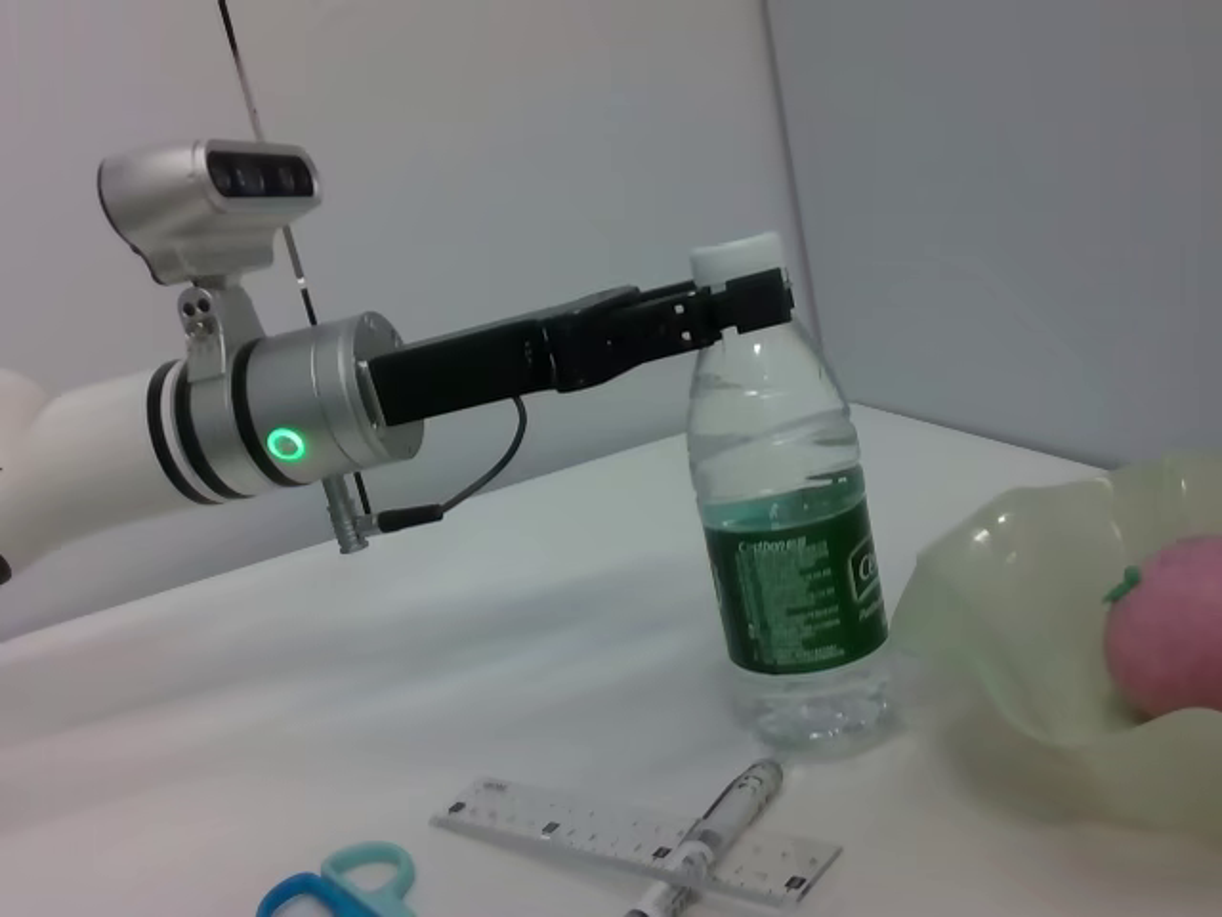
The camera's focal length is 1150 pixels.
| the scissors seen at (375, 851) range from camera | 16.1 in |
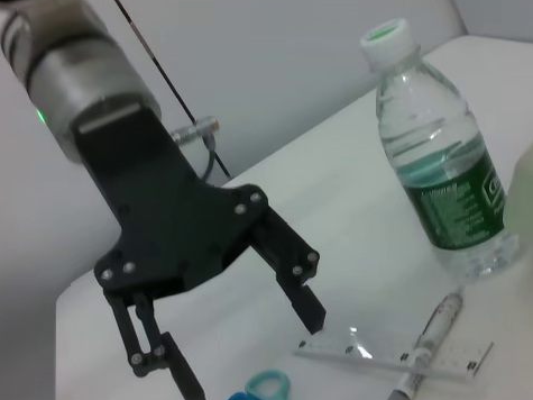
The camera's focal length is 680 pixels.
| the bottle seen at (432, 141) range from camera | 16.5 in |
